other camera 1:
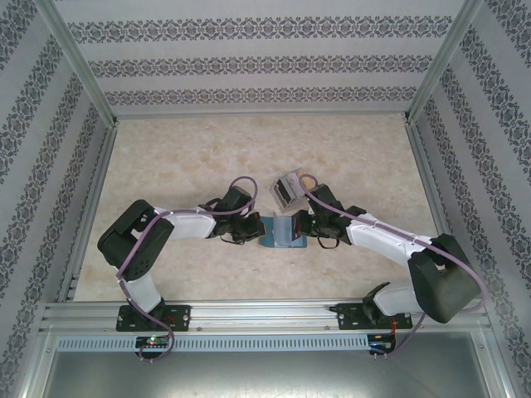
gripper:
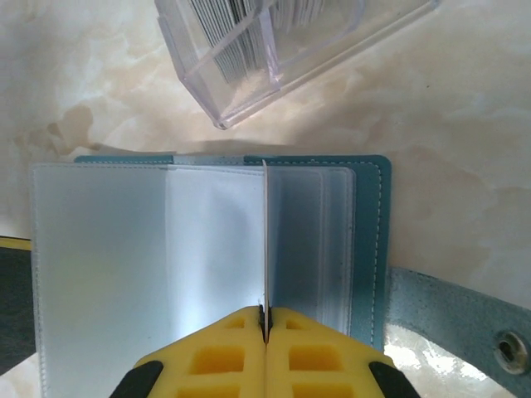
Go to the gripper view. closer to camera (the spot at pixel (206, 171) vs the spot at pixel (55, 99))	The spot at pixel (206, 171)
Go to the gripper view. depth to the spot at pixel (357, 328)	124 mm
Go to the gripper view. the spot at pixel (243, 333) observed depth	74 mm
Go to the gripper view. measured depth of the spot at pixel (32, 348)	134 mm
